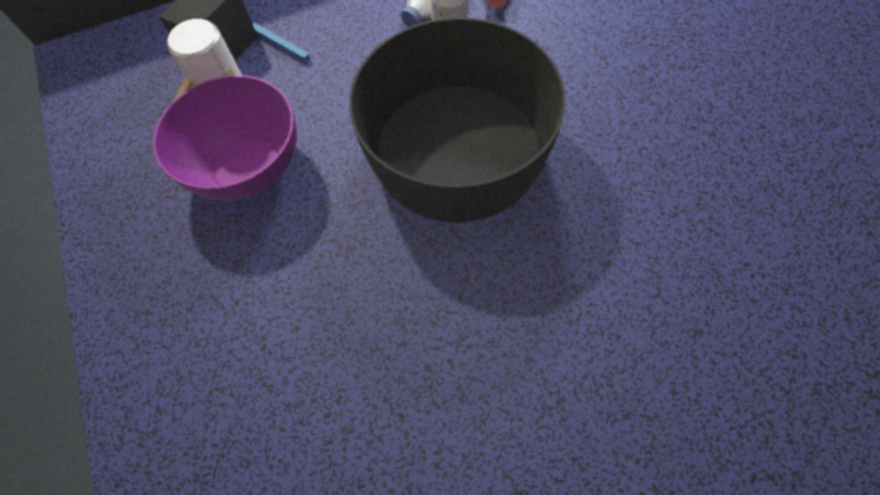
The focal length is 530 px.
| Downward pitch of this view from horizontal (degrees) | 64° |
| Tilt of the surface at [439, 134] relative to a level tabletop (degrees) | 0° |
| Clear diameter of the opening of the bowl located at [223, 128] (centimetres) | 16.9 cm |
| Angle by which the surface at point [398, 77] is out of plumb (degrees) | 9° |
